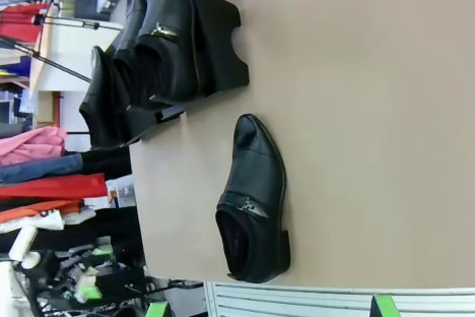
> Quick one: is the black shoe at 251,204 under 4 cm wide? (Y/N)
N
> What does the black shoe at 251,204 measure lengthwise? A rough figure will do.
~27 cm
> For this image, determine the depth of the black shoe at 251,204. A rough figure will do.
~55 cm
